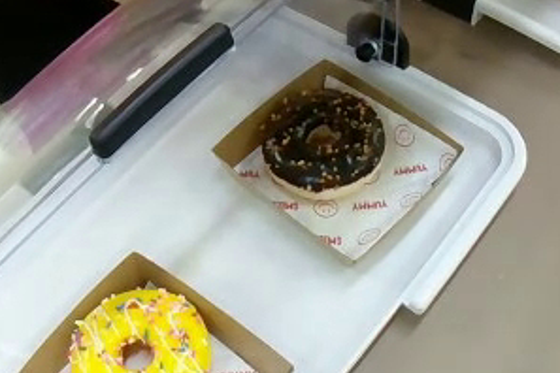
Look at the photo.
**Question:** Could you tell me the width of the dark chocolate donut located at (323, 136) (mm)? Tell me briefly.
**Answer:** About 89 millimeters, judging by the image.

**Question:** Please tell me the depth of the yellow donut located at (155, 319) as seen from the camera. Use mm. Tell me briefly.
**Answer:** 435 millimeters or so.

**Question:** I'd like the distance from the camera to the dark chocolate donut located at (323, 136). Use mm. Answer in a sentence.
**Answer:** I'd estimate 505 millimeters.

